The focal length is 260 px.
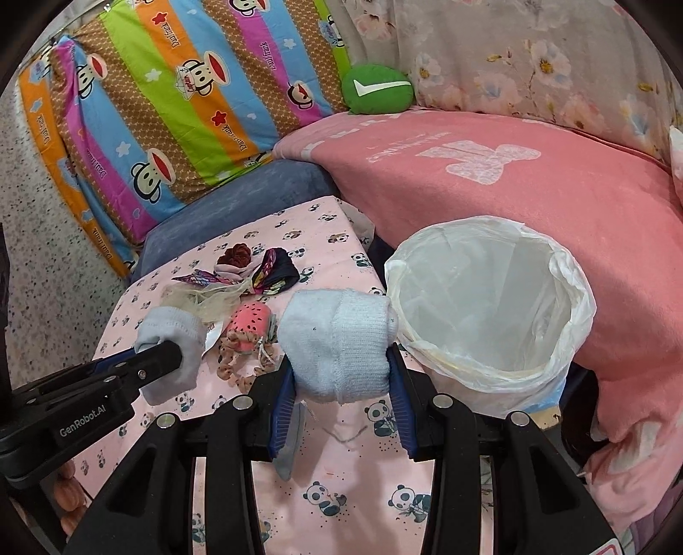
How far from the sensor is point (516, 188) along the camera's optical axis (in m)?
0.349

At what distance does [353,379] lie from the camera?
107mm

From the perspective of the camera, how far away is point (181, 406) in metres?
0.268

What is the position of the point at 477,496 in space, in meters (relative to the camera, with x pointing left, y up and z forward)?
(-0.031, -0.048, 0.041)

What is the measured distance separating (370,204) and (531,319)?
1.579ft

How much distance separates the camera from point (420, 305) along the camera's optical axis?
37.4 centimetres

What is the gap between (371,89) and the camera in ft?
3.320

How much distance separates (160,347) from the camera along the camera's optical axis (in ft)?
0.425

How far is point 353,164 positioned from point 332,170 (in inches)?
5.81

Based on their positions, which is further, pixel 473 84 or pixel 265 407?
pixel 473 84

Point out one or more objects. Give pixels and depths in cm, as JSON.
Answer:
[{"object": "lined bin", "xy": [491, 299], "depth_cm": 40.9}]

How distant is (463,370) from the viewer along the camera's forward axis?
205 mm

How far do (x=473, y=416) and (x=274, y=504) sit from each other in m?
0.208

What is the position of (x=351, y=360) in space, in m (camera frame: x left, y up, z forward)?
(-0.003, -0.030, 0.107)

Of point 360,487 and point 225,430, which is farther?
point 360,487

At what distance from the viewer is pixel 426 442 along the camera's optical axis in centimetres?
6.5

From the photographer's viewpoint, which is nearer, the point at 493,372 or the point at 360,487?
the point at 360,487

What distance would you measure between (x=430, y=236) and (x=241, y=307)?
271mm
